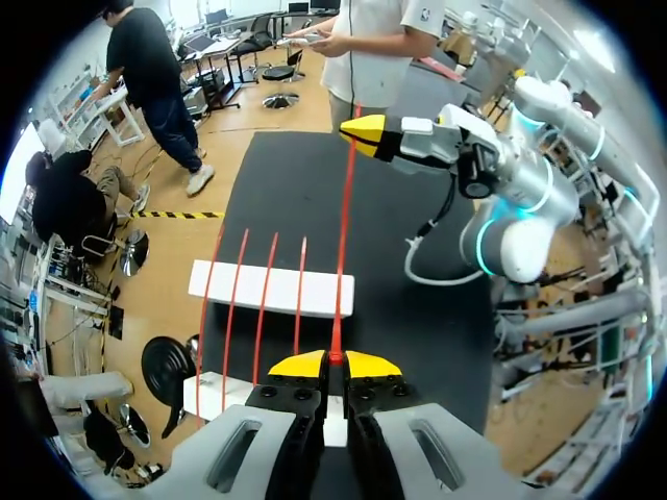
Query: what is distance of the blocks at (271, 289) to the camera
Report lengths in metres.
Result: 0.328
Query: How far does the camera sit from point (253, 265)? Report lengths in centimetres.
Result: 44.8
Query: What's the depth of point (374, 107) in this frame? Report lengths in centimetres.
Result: 67.7
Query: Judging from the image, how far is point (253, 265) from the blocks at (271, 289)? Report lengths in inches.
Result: 5.8
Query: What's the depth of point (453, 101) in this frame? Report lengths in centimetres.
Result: 103.0
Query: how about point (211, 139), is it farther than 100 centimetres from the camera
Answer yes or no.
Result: Yes
